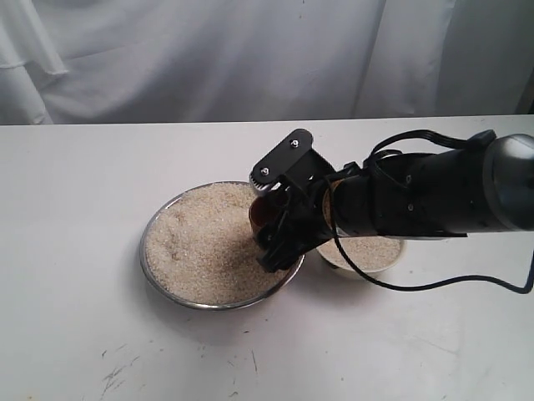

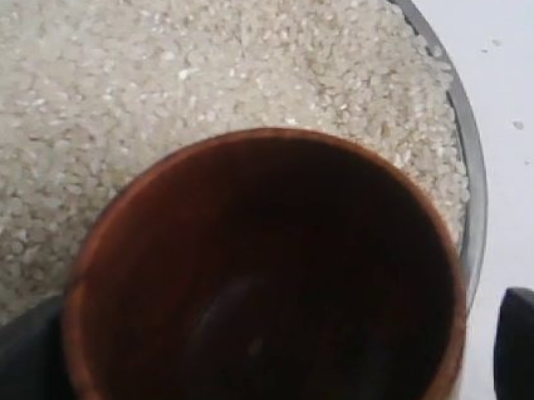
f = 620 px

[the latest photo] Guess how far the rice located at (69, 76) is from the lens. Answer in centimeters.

18.4

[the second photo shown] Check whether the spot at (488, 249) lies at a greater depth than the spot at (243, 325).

Yes

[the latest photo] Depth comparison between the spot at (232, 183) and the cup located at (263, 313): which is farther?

cup located at (263, 313)

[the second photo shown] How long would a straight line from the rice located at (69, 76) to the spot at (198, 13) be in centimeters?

5.7

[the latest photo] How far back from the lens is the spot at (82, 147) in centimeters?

18.2

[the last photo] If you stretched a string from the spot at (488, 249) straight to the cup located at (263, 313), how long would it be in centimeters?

12.2

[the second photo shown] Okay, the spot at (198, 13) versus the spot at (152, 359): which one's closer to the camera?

spot at (152, 359)

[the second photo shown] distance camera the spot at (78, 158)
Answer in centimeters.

18.2

